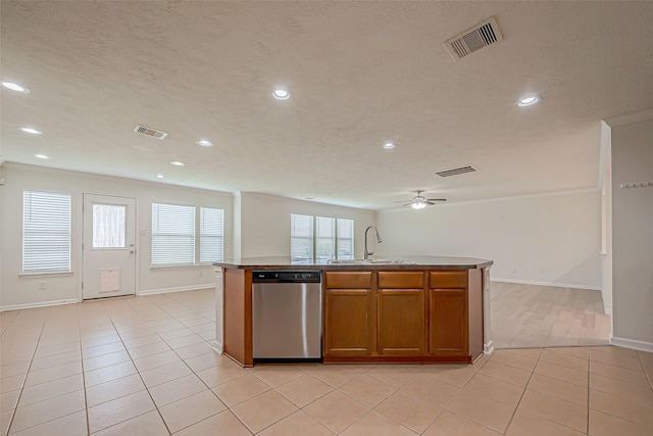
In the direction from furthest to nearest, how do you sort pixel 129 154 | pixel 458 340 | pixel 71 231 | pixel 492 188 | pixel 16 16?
pixel 492 188, pixel 71 231, pixel 129 154, pixel 458 340, pixel 16 16

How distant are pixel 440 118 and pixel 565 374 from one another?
101 inches

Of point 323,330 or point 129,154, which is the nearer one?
point 323,330

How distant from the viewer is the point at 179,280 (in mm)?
6508

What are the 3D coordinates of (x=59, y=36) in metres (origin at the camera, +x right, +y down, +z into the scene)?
(-1.62, -1.10, 1.71)

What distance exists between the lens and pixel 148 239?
612cm

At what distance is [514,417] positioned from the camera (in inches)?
71.4

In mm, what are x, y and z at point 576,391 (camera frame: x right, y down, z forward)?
(1881, 1303, 2119)

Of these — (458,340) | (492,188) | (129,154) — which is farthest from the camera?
(492,188)

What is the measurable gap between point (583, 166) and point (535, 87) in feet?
11.7

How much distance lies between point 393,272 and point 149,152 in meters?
3.75

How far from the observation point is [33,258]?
4.82 metres

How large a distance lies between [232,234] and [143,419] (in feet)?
19.3

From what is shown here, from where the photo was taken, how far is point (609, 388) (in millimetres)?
2154

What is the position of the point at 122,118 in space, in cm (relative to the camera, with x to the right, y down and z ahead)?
(-210, -102, 291)

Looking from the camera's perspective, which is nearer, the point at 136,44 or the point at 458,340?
the point at 136,44

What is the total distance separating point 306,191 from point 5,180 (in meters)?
5.35

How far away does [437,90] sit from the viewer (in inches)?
93.6

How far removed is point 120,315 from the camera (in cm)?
438

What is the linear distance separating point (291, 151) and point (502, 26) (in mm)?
2780

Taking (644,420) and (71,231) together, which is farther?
(71,231)

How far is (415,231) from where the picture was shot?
9.99 meters

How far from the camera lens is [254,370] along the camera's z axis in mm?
2533
